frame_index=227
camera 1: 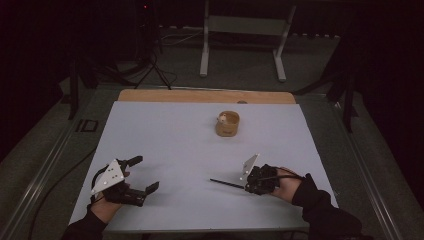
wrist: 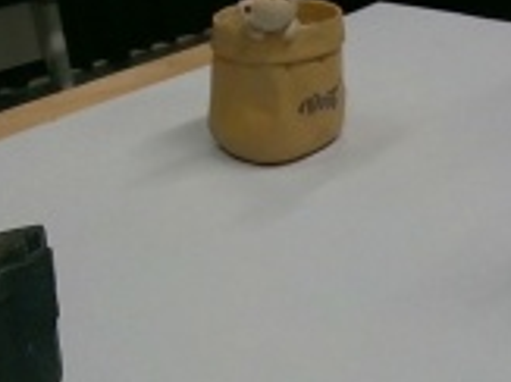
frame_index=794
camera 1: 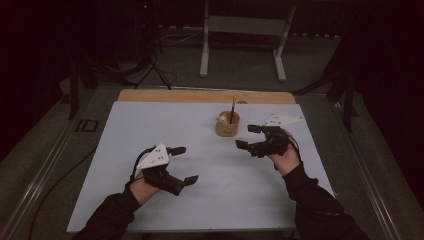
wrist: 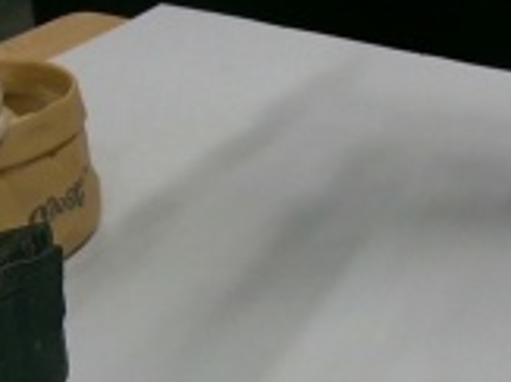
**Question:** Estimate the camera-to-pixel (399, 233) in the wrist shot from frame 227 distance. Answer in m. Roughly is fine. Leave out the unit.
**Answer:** 0.33

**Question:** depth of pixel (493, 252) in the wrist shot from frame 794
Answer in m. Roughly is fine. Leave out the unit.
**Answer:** 0.34

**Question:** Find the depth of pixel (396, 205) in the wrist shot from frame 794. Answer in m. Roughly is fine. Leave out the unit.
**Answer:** 0.37

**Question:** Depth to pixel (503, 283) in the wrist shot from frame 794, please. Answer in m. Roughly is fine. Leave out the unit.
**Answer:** 0.32

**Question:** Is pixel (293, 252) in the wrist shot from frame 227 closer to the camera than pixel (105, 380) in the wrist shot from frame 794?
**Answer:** No.

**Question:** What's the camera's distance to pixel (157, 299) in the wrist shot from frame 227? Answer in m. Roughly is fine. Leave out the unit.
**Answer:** 0.30

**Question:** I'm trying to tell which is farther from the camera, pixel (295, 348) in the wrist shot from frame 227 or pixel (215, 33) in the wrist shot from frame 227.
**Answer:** pixel (215, 33) in the wrist shot from frame 227

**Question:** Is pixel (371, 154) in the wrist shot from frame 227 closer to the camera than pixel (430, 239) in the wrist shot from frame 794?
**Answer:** No.

